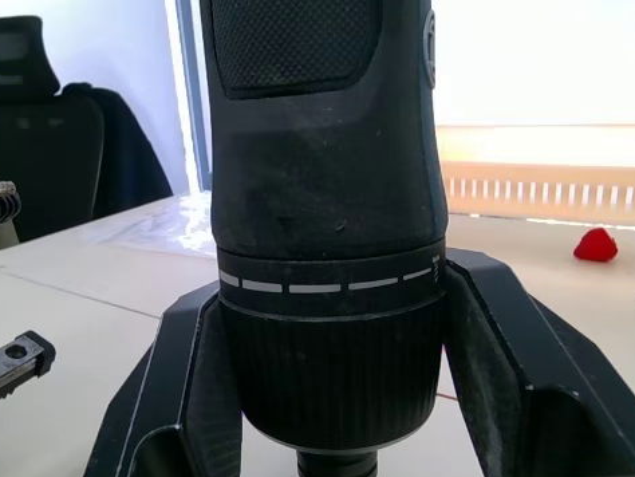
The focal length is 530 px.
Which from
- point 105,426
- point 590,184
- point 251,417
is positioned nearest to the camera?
point 105,426

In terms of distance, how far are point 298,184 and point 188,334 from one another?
0.026 metres

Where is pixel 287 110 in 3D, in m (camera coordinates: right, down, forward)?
(-0.004, -0.017, 0.072)

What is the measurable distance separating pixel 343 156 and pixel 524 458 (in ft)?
0.144

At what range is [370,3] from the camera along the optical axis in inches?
2.74

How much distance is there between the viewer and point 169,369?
0.220ft

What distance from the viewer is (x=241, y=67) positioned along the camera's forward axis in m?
0.073

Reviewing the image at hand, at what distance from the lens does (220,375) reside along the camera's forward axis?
0.078 meters

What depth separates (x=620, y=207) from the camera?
54.6cm

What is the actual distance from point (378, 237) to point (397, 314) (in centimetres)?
1.2

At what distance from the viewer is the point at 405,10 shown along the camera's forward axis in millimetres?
72

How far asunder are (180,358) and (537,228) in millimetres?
497

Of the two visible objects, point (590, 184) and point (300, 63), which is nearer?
point (300, 63)

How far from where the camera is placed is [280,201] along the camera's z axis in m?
0.074

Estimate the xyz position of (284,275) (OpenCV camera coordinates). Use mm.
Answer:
(-5, 5, 75)

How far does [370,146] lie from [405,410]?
0.042 m

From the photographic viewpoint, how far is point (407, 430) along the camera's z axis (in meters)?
0.086

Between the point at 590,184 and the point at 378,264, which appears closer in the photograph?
the point at 378,264

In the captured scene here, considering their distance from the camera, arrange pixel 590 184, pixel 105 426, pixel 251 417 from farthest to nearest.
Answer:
pixel 590 184, pixel 251 417, pixel 105 426

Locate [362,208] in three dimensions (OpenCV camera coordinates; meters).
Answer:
(0.006, -0.004, 0.073)

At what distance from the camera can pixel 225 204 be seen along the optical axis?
78mm

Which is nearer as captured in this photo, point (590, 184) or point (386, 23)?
point (386, 23)
